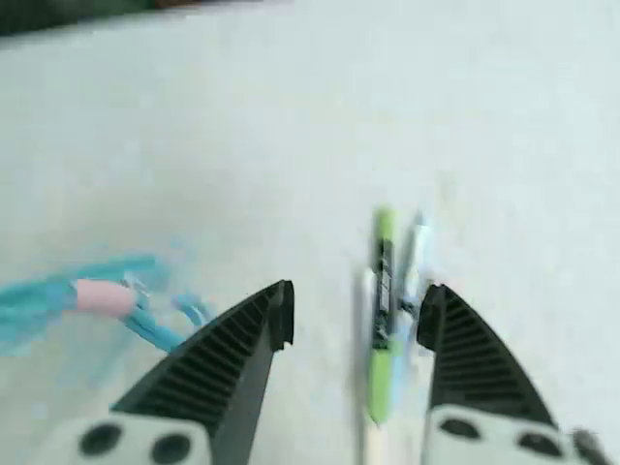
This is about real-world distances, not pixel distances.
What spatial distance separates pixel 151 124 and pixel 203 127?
5.6 centimetres

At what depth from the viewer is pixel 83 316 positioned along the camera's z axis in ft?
1.17

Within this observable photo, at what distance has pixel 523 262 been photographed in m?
0.29

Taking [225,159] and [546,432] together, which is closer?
[546,432]

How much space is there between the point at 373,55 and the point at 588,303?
0.25 metres

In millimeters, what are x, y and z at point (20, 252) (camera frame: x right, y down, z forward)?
(-267, 18, 391)

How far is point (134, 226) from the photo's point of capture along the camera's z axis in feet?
1.22

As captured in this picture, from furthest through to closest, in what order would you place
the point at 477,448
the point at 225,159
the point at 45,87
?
the point at 45,87 > the point at 225,159 > the point at 477,448

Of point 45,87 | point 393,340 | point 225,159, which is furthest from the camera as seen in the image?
point 45,87

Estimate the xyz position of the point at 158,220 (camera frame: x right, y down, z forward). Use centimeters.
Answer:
(-13.6, -1.0, 36.9)

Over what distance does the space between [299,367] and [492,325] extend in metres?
0.13

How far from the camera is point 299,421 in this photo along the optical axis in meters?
0.30

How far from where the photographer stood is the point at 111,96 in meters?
0.43

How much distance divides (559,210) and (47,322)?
405 millimetres

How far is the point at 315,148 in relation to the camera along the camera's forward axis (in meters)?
0.36

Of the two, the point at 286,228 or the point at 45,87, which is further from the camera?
the point at 45,87

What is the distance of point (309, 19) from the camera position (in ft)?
1.32

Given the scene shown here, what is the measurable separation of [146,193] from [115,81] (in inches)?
5.58

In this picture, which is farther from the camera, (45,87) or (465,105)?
(45,87)

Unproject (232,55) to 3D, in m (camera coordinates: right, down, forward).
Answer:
(-0.083, -0.167, 0.413)

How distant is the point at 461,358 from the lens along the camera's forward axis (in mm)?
96

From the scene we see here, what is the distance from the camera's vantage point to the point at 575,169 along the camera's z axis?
11.76 inches

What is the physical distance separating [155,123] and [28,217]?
5.72 inches
